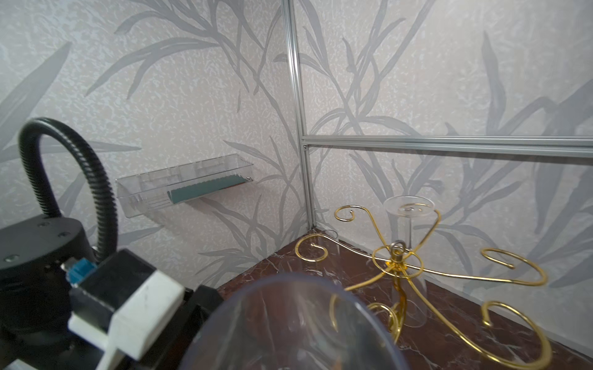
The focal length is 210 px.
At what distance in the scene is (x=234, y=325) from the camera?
0.284 ft

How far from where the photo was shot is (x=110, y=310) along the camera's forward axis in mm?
101

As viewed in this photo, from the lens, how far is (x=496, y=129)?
0.449 m

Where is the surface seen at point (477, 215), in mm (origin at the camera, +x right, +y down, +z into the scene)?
(470, 69, 518)

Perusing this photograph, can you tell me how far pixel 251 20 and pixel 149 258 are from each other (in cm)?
79.6

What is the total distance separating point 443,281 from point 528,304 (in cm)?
16.5

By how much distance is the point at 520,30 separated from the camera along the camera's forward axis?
1.272ft

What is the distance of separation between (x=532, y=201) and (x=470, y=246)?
165 mm

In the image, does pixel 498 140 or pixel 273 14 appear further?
pixel 273 14

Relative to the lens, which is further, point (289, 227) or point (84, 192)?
point (289, 227)

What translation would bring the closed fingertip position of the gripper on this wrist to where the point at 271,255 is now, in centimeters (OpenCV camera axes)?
(-6.6, 20.8, 74.3)

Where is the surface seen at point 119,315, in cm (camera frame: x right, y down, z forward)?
(-8.3, 5.9, 10.2)

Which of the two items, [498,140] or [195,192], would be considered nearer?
[498,140]

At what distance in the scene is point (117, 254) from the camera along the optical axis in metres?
0.121

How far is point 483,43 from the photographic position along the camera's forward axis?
0.427 meters

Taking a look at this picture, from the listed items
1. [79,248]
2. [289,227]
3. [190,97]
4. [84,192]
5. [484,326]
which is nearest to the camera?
[79,248]

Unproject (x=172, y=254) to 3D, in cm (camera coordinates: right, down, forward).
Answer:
(-37.8, 20.7, 67.9)

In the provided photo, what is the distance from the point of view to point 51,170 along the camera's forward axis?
0.484m

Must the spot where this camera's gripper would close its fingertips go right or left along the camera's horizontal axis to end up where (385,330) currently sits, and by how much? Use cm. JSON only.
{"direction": "right", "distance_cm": 3.4}

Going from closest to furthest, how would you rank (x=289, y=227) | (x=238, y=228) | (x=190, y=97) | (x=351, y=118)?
1. (x=190, y=97)
2. (x=351, y=118)
3. (x=238, y=228)
4. (x=289, y=227)

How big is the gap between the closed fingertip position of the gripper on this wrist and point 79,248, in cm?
18.1

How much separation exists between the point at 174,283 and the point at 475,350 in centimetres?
62.5

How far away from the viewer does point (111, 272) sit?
11.3cm

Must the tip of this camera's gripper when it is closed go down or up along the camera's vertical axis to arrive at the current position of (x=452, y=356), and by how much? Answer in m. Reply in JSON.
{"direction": "down", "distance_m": 0.285}

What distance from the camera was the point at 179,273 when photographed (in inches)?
27.58

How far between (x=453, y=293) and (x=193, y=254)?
795 mm

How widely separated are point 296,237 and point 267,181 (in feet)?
1.040
